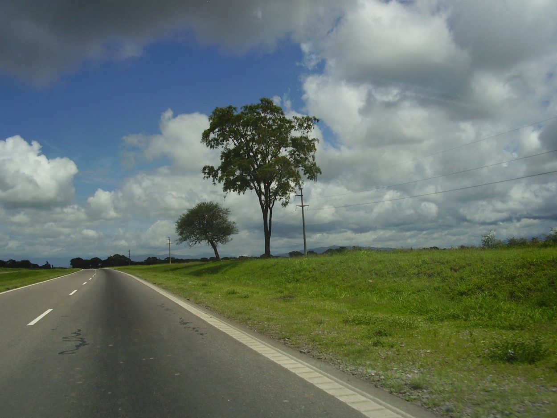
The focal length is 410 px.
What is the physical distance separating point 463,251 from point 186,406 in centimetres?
1797

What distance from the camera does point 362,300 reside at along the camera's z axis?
1551cm

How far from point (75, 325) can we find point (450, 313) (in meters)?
10.2

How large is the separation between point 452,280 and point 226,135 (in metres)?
30.5

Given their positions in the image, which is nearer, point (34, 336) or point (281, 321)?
point (34, 336)

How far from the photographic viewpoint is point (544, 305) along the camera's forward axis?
11.5 metres

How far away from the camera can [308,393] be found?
5.30m

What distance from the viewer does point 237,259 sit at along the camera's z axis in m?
48.2

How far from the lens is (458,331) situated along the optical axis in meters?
9.39

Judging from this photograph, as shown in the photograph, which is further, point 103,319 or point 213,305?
point 213,305

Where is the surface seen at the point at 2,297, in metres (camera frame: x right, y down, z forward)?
(-12.81, 4.12, 19.12)

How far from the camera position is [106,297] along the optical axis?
18.8 metres

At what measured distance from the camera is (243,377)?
601cm

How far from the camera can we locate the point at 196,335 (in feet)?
30.5

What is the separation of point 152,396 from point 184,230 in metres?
68.0

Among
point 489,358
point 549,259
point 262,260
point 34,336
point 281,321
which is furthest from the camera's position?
point 262,260

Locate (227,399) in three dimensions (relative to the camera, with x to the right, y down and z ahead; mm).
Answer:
(-631, 2350, 5105)

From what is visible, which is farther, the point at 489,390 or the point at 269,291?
the point at 269,291

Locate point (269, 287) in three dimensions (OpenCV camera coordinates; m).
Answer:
(-0.48, 4.35, 22.81)

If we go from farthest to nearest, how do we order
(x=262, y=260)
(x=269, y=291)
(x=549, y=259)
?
(x=262, y=260) → (x=269, y=291) → (x=549, y=259)

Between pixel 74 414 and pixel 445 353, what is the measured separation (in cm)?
591

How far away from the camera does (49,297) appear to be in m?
18.9

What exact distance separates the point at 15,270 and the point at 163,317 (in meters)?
73.4
